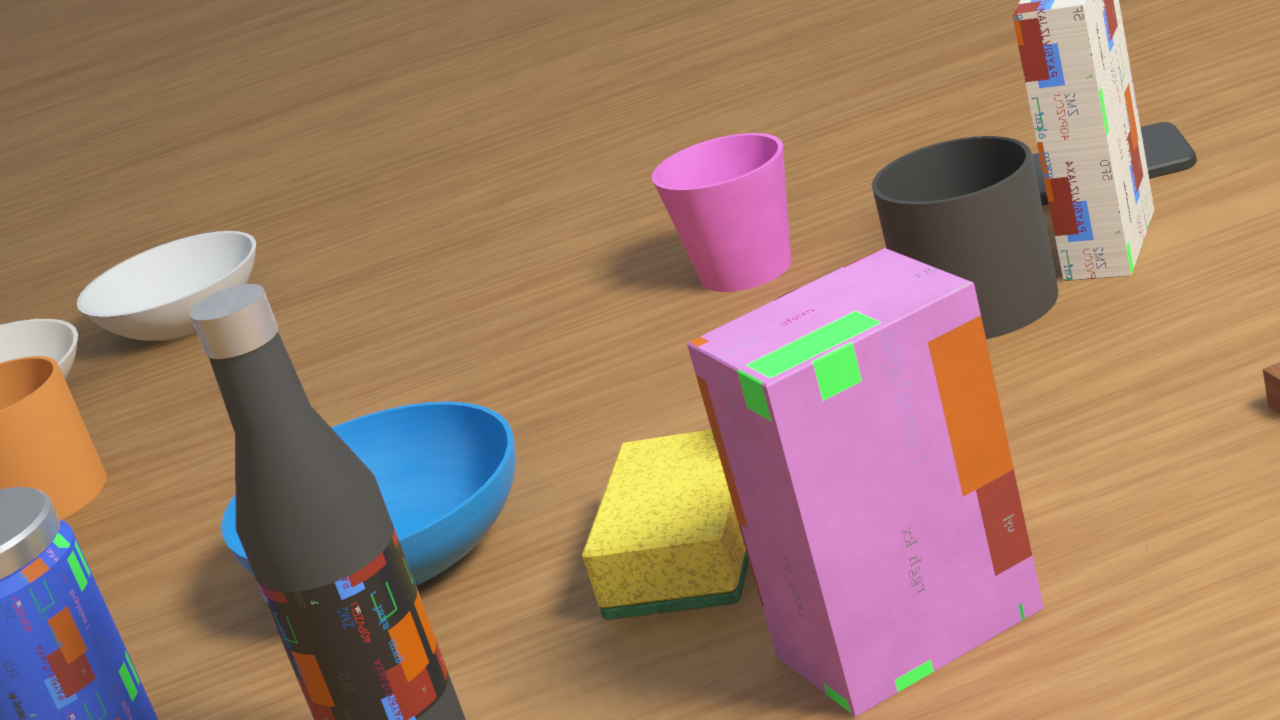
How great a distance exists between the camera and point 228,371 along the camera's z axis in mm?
769

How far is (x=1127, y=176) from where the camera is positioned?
3.644 feet

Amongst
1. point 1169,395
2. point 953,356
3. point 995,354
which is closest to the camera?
point 953,356

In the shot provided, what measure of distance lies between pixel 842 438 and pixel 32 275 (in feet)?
3.443

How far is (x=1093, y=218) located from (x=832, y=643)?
0.391 metres

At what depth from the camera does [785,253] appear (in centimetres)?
123.3

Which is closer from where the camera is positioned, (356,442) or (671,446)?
(671,446)

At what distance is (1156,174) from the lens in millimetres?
1212

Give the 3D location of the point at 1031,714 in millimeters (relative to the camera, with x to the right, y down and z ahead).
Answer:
(155, 141, 787)

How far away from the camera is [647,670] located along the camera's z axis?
0.886 m

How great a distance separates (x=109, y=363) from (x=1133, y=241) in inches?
28.40

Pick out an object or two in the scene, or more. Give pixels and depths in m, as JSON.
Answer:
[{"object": "box", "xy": [870, 475], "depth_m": 0.784}, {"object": "cup", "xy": [732, 212], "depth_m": 1.197}]

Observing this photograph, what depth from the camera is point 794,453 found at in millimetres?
764

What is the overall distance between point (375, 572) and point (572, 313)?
19.09 inches

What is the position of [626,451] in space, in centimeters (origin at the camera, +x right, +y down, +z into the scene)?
(-0.7, 4.6, 99.5)

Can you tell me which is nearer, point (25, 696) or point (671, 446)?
point (25, 696)

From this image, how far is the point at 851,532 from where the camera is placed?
787 mm

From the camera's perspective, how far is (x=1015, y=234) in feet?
3.491
